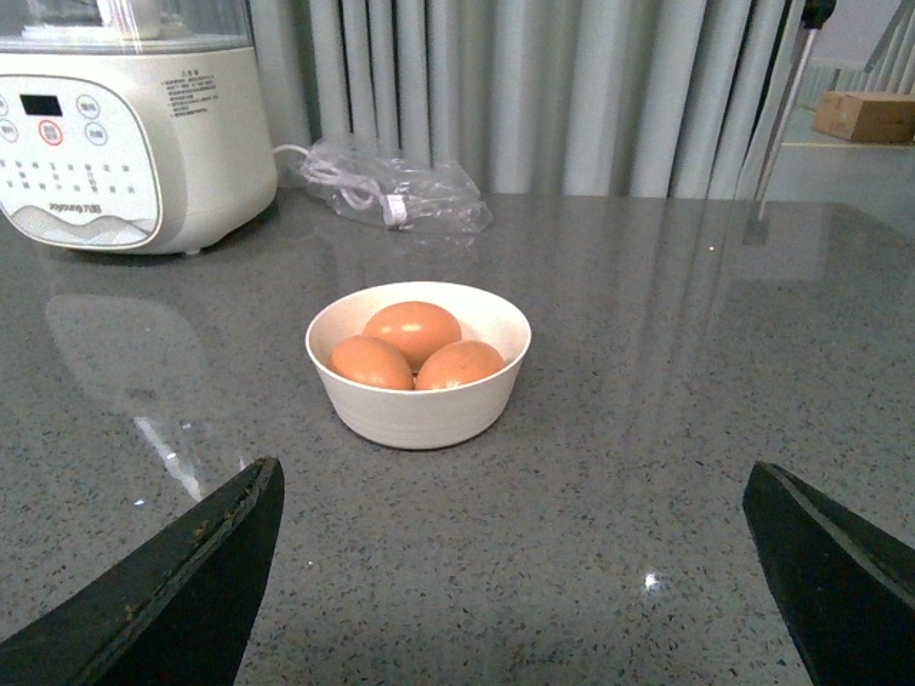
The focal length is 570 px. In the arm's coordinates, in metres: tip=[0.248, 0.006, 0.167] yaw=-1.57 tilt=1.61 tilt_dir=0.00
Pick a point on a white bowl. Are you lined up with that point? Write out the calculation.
White bowl: pixel (418, 420)
Spot straight below the gripper: below the picture
Gap right in the picture: about -0.029 m
Gap up in the picture: about 0.146 m
Picture right, in the arm's axes = (cos(yaw), sin(yaw)) = (cos(-1.57), sin(-1.57)) = (0.001, -1.000)
Picture up, in the arm's axes = (-sin(yaw), cos(yaw)) = (1.000, 0.001)
Move = gap right * picture right + gap up * picture up = -0.029 * (0.001, -1.000) + 0.146 * (1.000, 0.001) = (0.146, 0.029) m
Goal = tip + move = (0.248, 0.006) + (0.146, 0.029) = (0.394, 0.035) m
Distance to move = sqrt(0.146^2 + 0.029^2) = 0.149 m
Lined up (within 0.02 m)? 0.149 >= 0.02, so no
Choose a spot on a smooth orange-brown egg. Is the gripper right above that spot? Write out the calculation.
Smooth orange-brown egg: pixel (366, 360)
Spot straight below the gripper: below the picture
Gap right in the picture: about -0.056 m
Gap up in the picture: about 0.173 m
Picture right, in the arm's axes = (cos(yaw), sin(yaw)) = (cos(-1.57), sin(-1.57)) = (0.001, -1.000)
Picture up, in the arm's axes = (-sin(yaw), cos(yaw)) = (1.000, 0.001)
Move = gap right * picture right + gap up * picture up = -0.056 * (0.001, -1.000) + 0.173 * (1.000, 0.001) = (0.173, 0.056) m
Goal = tip + move = (0.248, 0.006) + (0.173, 0.056) = (0.421, 0.062) m
Distance to move = sqrt(0.173^2 + 0.056^2) = 0.182 m
Lined up (within 0.02 m)? 0.182 >= 0.02, so no
